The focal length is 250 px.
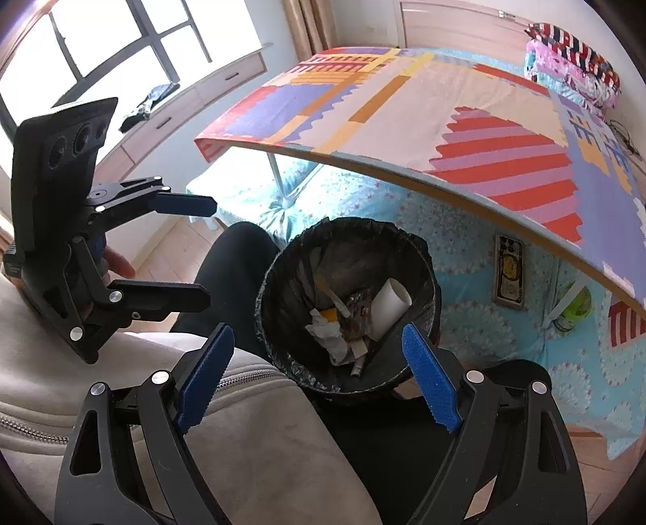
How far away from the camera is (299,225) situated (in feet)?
1.903

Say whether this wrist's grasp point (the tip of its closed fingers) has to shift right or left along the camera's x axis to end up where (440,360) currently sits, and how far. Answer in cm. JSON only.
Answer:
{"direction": "right", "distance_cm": 4.4}

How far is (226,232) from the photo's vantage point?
1.580 feet

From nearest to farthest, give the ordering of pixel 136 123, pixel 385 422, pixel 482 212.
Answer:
1. pixel 482 212
2. pixel 385 422
3. pixel 136 123

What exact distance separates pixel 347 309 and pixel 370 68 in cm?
48.2

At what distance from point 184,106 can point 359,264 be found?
57.64 inches

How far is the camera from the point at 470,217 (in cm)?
45.7

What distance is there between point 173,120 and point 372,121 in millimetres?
1407

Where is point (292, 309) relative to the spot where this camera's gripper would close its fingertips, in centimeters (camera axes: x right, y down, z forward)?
(-4.7, 3.2, 24.2)

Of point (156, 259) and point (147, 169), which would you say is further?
point (156, 259)

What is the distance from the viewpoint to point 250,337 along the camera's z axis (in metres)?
0.329

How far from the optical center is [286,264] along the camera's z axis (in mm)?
359

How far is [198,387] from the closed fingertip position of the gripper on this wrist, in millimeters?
72

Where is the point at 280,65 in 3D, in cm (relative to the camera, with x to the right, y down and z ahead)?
(-31.2, -149.1, 140.2)

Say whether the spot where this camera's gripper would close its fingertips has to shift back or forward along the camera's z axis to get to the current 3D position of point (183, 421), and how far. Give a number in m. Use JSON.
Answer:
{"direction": "back", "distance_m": 0.071}

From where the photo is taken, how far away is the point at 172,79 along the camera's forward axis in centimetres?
135.0

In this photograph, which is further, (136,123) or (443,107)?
(136,123)

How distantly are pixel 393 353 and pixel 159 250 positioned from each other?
5.191 ft

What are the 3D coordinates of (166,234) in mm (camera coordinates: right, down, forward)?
(-1047, -202, 1425)

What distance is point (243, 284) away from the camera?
1.300ft

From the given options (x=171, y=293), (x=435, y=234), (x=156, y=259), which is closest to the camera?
(x=171, y=293)

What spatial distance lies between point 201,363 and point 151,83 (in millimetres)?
2314

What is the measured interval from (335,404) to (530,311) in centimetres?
40.3

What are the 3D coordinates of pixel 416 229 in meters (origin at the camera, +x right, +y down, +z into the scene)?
(0.190, -0.069, 0.475)

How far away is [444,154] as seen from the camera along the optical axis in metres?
0.221

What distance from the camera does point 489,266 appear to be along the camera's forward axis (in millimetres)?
405

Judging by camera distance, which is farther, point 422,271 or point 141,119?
point 141,119
